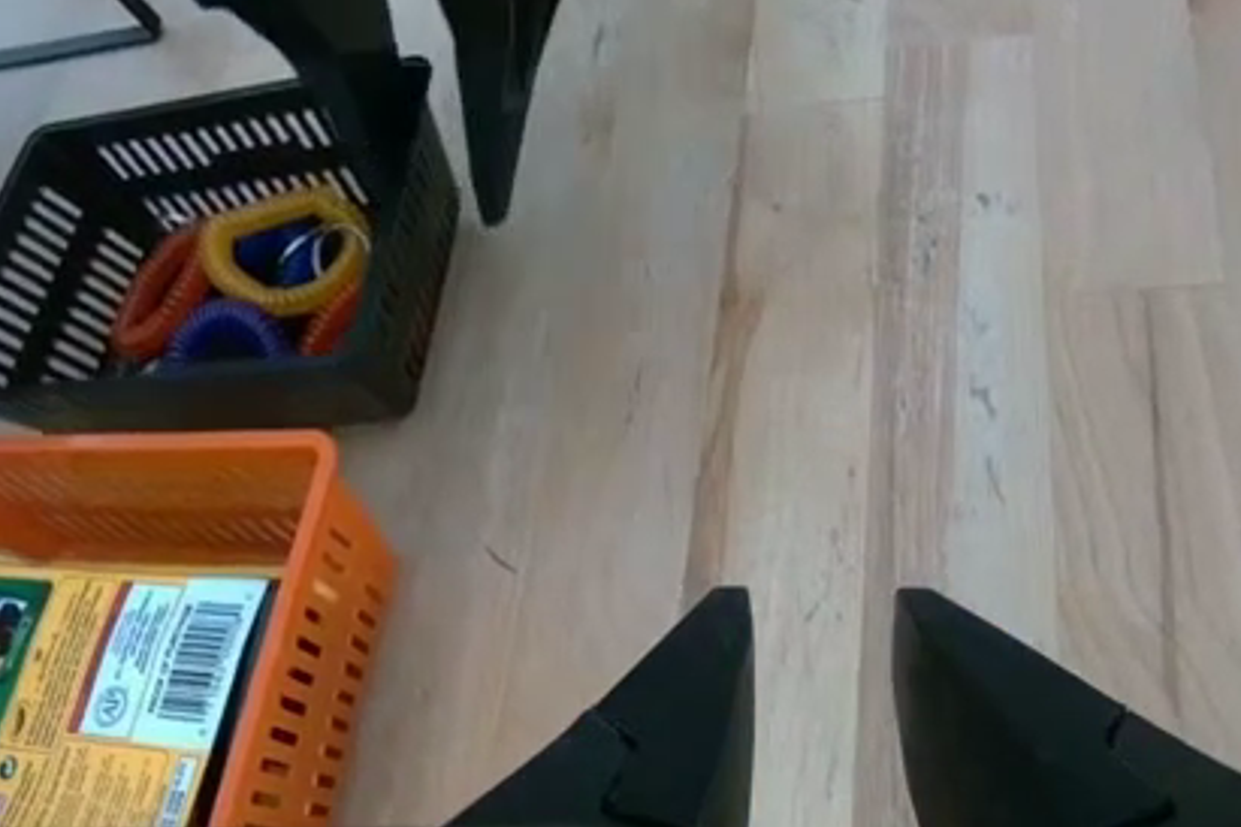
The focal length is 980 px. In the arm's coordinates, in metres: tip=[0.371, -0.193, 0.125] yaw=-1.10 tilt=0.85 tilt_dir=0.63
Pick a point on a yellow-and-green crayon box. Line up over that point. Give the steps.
Yellow-and-green crayon box: at (55, 689)
Spot straight below the gripper: (880, 801)
Gap right in the image ≈ -0.199 m
Gap up in the image ≈ 0.027 m
Image right, in the arm's axes = (cos(yaw), sin(yaw)) = (cos(-1.10), sin(-1.10)) = (0.454, -0.891)
Image up, in the arm's axes = (-sin(yaw), cos(yaw)) = (0.891, 0.454)
Move = gap right × image right + gap up × image up = -0.199 × (0.454, -0.891) + 0.027 × (0.891, 0.454) = (-0.066, 0.190) m
Goal = tip + move = (0.371, -0.193) + (-0.066, 0.190) = (0.305, -0.003) m
Length of the move = √((-0.066)² + 0.190²) = 0.201 m
Lined up before the move (within 0.02 m)? 0.201 ≥ 0.02, so no
